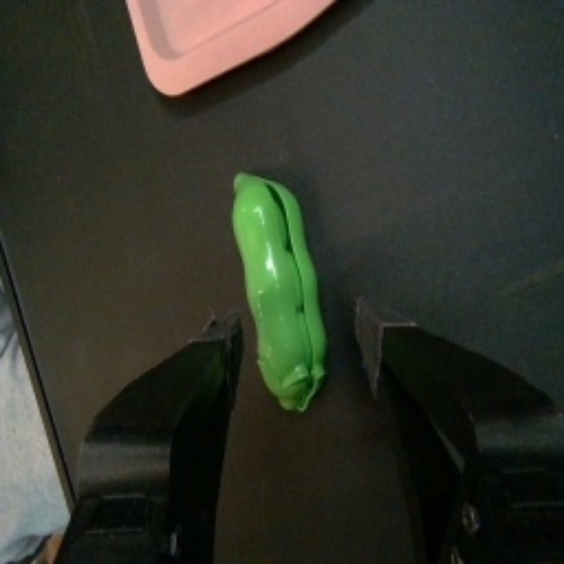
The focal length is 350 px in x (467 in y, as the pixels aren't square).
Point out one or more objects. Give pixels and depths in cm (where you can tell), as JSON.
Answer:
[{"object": "black table", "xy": [439, 155], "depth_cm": 14.2}, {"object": "small bright green pea pod", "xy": [278, 287]}, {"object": "flat pink-salmon rounded-square plate", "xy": [210, 38], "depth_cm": 16.3}]

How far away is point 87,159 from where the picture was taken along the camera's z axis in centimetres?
19.7

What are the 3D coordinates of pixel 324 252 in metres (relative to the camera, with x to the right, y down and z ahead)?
(0.019, -0.009, 0.157)

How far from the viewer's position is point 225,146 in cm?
17.0

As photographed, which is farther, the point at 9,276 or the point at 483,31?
the point at 9,276

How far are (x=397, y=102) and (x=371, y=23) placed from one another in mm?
28

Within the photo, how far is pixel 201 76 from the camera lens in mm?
166

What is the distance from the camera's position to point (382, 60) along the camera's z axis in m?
0.147

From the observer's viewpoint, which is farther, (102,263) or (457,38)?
(102,263)

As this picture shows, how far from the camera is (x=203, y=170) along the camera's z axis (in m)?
0.175

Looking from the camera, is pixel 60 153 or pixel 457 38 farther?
pixel 60 153

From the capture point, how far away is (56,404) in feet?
0.695

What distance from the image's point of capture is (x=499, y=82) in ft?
0.442

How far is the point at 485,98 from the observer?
0.136 meters

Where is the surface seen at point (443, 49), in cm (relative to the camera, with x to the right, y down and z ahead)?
(6.5, -7.1, 14.0)

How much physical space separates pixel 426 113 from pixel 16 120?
0.774ft

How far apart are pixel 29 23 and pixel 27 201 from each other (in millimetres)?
79

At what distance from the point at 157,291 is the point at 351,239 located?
10.5 cm
